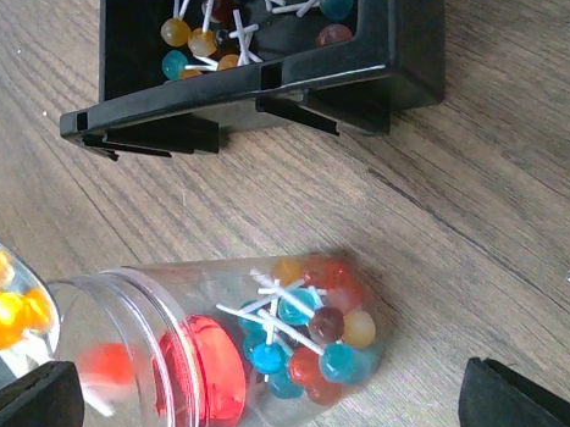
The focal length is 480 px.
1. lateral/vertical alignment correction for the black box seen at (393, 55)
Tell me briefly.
1.1 in right and 2.3 in up, roughly.
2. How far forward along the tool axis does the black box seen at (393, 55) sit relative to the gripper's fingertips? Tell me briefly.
1.8 in.
